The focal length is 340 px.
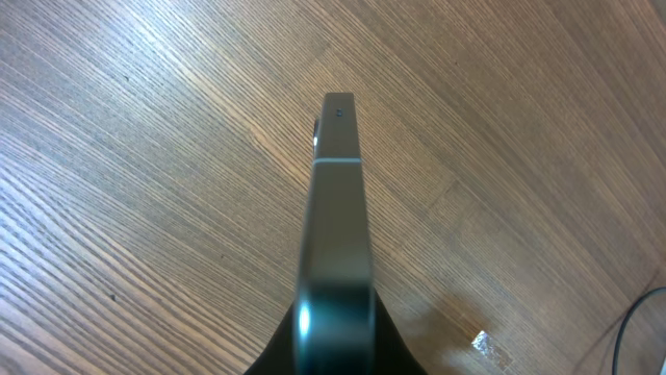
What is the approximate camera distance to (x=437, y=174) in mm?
314

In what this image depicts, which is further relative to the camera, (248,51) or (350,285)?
(248,51)

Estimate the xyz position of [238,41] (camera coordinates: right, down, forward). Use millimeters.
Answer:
(-73, -115, 261)

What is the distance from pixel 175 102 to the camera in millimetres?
253

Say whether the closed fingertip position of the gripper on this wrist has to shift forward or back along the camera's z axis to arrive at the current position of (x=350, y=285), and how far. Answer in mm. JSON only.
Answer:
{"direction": "back", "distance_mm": 34}

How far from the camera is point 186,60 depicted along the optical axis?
0.253 meters

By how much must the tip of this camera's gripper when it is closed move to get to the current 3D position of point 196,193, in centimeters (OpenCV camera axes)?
(-10.6, -3.0, 16.7)

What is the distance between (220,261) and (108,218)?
88 mm

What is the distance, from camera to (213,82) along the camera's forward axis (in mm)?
259

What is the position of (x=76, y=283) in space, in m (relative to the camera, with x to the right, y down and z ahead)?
(-0.191, 0.071, 0.248)

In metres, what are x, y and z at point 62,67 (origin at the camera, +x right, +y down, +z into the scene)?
(-0.189, -0.085, 0.233)

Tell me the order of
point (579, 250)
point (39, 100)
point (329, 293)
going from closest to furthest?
1. point (329, 293)
2. point (39, 100)
3. point (579, 250)

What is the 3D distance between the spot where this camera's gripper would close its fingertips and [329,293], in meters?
0.037

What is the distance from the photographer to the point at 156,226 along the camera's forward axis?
25.8cm

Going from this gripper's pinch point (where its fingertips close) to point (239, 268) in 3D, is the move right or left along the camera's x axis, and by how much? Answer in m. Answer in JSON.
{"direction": "left", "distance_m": 0.075}

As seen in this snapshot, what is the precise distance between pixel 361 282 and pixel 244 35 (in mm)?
253

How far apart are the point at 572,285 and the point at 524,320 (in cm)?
7.0

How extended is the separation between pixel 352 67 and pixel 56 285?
283 mm

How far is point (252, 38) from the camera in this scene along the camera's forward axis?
0.263m

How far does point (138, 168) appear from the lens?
251mm

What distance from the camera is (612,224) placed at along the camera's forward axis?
37.4cm

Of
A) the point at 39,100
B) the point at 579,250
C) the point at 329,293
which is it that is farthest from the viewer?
the point at 579,250

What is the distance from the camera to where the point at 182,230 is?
26.3cm

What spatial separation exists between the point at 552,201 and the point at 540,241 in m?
0.043

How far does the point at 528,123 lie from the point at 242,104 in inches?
10.79

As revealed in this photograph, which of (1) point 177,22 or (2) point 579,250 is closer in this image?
(1) point 177,22

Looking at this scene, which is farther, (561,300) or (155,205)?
(561,300)
